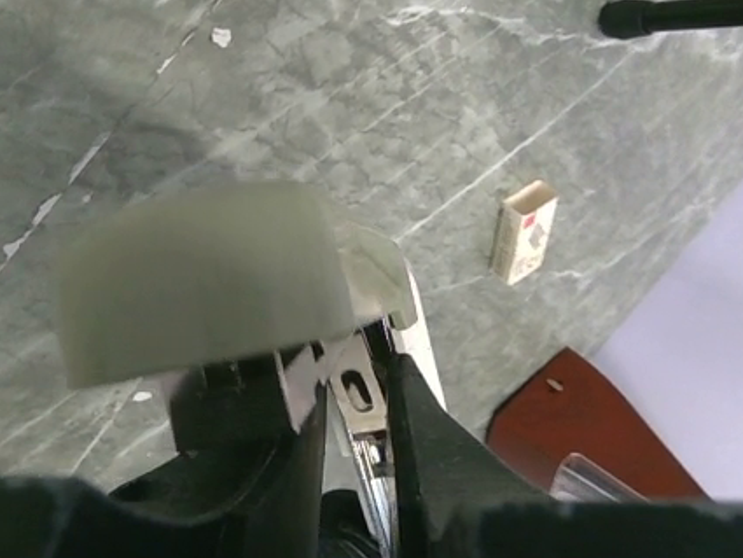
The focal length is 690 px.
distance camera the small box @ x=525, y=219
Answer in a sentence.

The small box @ x=525, y=219 is at a depth of 14.5in.

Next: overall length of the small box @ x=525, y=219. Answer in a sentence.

The estimated length of the small box @ x=525, y=219 is 2.4in.

